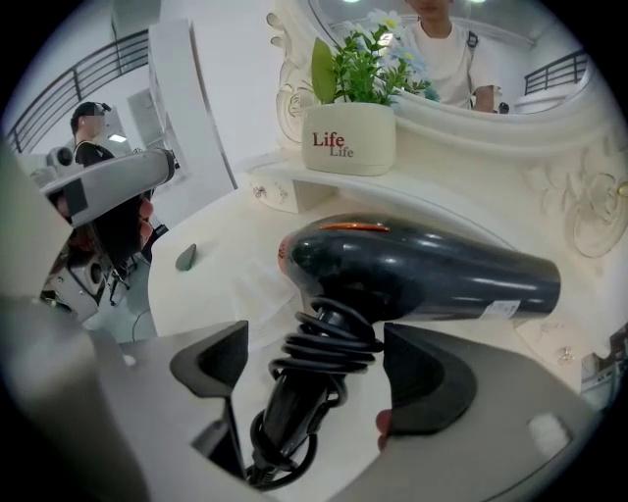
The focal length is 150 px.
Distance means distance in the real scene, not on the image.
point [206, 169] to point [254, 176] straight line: 98.7 cm
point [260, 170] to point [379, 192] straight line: 19.9 cm
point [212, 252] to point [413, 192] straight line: 30.5 cm
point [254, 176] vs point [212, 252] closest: Point [212, 252]
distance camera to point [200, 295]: 17.2 cm
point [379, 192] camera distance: 14.1 cm
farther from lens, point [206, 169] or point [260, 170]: Point [206, 169]
